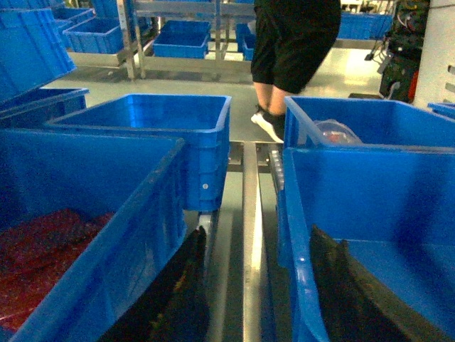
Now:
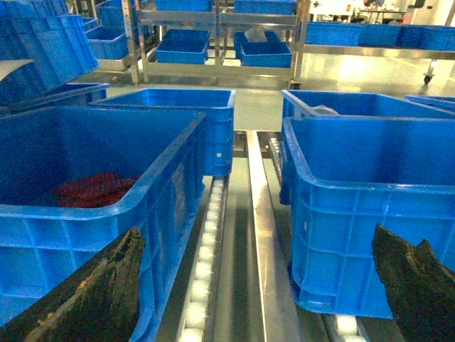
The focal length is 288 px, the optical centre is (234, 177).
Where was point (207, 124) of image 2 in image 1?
[190, 150]
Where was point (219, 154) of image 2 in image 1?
[205, 186]
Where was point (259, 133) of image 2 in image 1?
[258, 145]
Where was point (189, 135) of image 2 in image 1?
[147, 194]
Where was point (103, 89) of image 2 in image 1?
[80, 95]
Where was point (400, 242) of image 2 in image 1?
on the gripper
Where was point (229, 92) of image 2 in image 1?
[224, 98]
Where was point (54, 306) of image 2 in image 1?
on the gripper
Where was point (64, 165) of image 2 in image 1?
[13, 201]
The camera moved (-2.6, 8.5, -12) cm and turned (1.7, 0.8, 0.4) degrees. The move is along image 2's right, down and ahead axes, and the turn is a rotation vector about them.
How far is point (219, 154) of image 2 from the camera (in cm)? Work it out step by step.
In image 1: (205, 186)
Lens distortion: small
With the camera's turn undone = (205, 186) rotated by (-1.7, -0.8, -0.4) degrees = (201, 195)
Shift in y = 195 − 154 = 41 px
Pixels from centre = 195 − 177 = 18 px
Depth = (focal length × move down − pixels from centre × move ahead) ÷ shift = (288 × 8.5 − 18 × (-12)) ÷ 41 = (2448 − (-216)) ÷ 41 = 2664 ÷ 41 = 65.0 cm
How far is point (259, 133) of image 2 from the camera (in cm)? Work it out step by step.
In image 1: (258, 145)
Lens distortion: small
With the camera's turn undone = (258, 145) rotated by (-1.7, -0.8, -0.4) degrees = (254, 154)
Shift in y = 154 − 133 = 21 px
Pixels from centre = 154 − 177 = -23 px
Depth = (focal length × move down − pixels from centre × move ahead) ÷ shift = (288 × 8.5 − (-23) × (-12)) ÷ 21 = (2448 − 276) ÷ 21 = 2172 ÷ 21 = 103.4 cm
